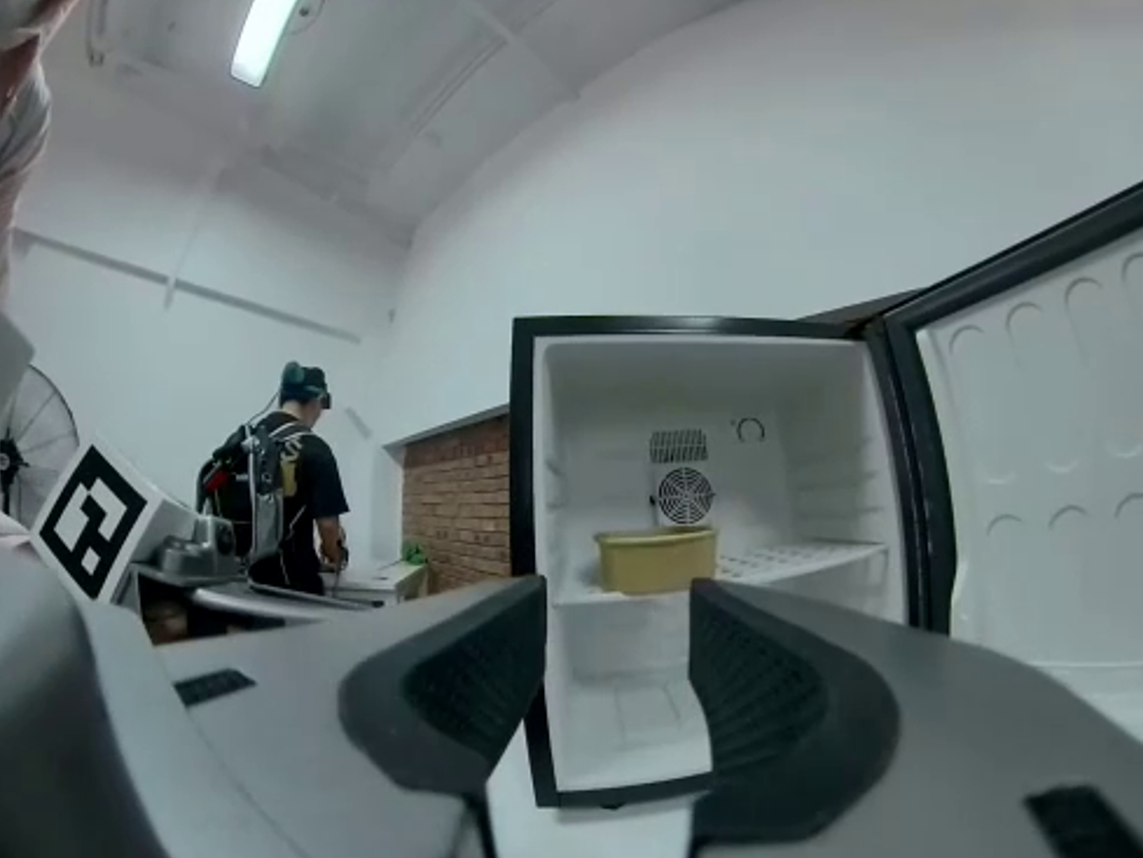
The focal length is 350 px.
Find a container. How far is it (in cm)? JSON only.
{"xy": [662, 557], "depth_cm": 29.5}
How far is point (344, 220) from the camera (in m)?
2.055
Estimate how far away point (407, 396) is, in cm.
189.8
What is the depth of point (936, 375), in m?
0.280
